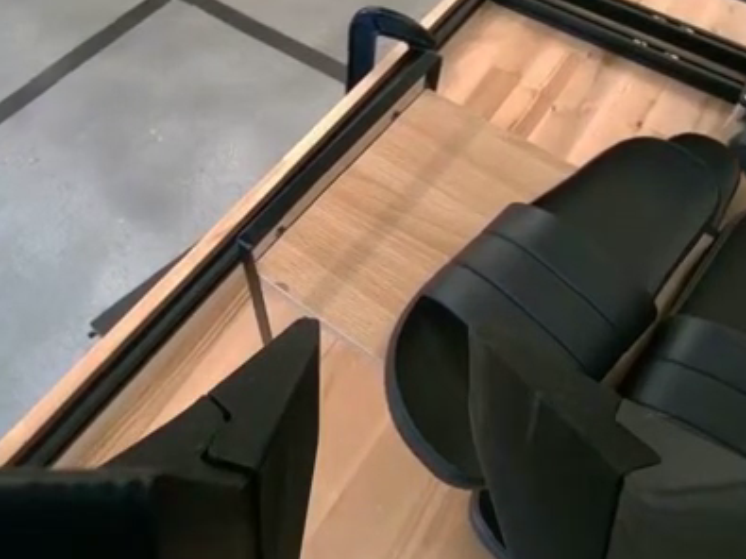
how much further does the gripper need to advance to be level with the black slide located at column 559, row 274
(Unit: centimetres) 18.4 cm
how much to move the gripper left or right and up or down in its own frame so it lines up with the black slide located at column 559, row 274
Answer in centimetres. Right 9.4 cm, down 6.2 cm
